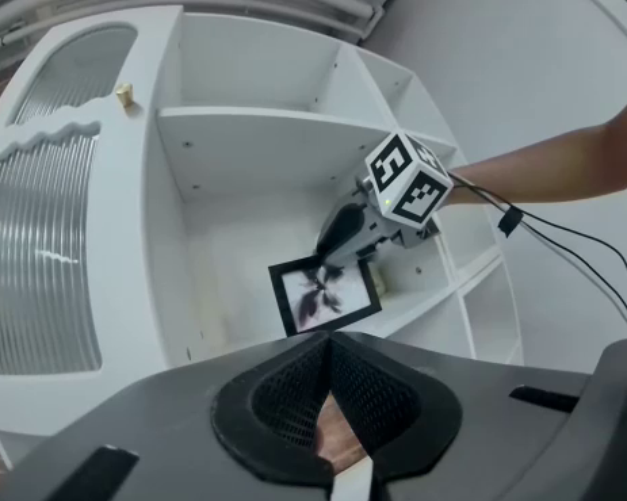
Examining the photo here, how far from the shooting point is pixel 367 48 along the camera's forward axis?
941 mm

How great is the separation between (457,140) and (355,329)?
3.143ft

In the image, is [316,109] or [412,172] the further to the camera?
[316,109]

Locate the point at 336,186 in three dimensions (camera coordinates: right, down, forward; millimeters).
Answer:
(63, -177, 542)

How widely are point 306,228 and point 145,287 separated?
385 millimetres

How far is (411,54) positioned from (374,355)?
1.360m

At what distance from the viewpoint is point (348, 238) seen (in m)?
0.272

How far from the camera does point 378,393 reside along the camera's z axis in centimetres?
7.1

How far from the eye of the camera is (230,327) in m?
0.388

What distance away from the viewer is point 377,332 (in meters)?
0.242

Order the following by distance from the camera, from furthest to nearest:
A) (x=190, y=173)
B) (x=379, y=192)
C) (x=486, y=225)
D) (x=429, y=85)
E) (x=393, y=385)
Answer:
(x=429, y=85) → (x=486, y=225) → (x=190, y=173) → (x=379, y=192) → (x=393, y=385)

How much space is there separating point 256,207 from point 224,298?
0.694 ft

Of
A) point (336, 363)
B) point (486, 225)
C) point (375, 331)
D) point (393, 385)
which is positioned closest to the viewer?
point (393, 385)

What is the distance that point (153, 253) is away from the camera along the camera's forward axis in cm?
16.3

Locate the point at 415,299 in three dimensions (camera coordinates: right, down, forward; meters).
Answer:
(0.168, 0.085, 0.317)

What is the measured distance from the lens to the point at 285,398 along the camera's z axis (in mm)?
74

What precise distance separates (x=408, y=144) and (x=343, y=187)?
34.9 centimetres

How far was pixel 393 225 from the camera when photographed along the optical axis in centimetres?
23.2

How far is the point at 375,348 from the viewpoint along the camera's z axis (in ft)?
0.292

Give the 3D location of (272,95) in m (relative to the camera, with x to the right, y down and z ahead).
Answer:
(-0.125, -0.456, 0.503)

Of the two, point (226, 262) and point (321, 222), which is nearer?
point (226, 262)

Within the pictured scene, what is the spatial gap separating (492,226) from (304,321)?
1.783 ft
